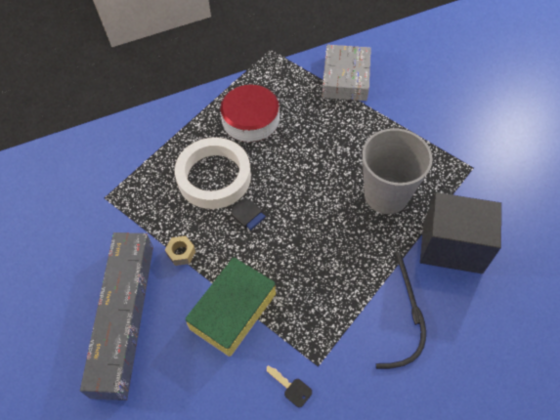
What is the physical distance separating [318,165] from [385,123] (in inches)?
4.95

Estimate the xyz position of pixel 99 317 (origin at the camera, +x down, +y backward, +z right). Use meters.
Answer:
(0.125, -0.671, -0.209)

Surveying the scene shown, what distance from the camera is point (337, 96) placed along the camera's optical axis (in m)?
0.878

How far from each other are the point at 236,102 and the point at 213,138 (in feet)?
0.215

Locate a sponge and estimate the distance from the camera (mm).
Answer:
[231, 306], 681 mm

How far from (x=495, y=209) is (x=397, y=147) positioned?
147mm

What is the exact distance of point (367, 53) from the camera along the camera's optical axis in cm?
89.4

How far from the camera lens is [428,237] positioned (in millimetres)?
704

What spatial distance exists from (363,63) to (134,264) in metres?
0.453

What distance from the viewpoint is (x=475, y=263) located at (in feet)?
2.341

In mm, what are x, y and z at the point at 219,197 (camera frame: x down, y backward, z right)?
(-16, -770, -80)

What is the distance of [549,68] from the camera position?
0.909 metres

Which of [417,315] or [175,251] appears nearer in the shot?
[417,315]

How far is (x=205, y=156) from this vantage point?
0.833 meters

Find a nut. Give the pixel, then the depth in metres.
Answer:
(177, 244), 0.753 metres

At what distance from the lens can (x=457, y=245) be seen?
0.686m

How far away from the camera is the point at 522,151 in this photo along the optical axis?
830 millimetres

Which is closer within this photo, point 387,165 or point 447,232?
point 447,232
